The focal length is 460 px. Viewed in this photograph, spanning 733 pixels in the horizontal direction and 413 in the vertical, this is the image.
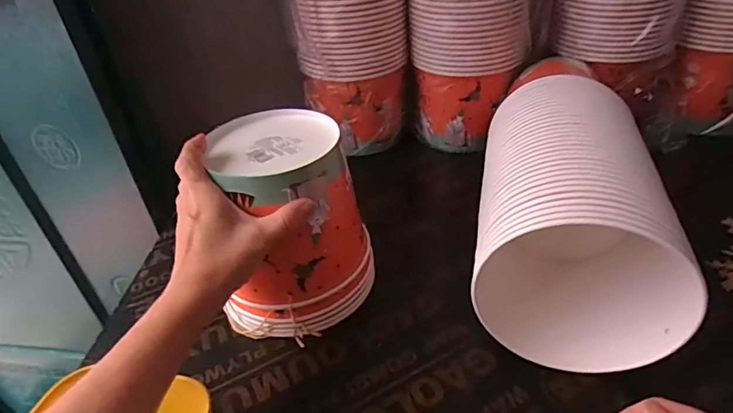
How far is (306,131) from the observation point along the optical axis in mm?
450

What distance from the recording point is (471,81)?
63.8cm

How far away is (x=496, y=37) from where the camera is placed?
0.59m

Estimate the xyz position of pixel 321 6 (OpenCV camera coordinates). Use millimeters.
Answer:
(-59, -261, 605)

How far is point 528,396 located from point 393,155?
44.6cm

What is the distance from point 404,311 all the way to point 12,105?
0.56 m

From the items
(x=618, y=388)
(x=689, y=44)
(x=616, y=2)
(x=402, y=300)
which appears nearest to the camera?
(x=618, y=388)

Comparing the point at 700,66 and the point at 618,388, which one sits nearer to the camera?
the point at 618,388

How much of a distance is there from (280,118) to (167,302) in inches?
8.65

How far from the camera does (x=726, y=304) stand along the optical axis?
0.43m

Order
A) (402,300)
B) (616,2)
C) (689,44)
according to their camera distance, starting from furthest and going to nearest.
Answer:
(689,44) > (616,2) > (402,300)

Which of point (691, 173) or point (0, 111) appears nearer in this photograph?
point (0, 111)

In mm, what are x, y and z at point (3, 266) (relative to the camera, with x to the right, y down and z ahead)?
(-623, 103, 794)

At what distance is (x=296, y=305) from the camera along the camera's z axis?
17.21 inches

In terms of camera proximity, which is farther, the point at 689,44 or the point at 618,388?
the point at 689,44

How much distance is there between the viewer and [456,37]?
60.1cm

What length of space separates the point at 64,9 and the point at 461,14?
1.477ft

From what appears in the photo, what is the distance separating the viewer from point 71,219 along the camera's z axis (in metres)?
0.72

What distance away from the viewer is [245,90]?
669 mm

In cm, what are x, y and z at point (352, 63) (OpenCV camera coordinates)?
(-2.0, -20.1, 65.1)

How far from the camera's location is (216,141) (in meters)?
0.45

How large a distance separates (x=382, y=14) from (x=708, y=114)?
1.640 ft

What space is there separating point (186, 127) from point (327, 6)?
0.823 feet
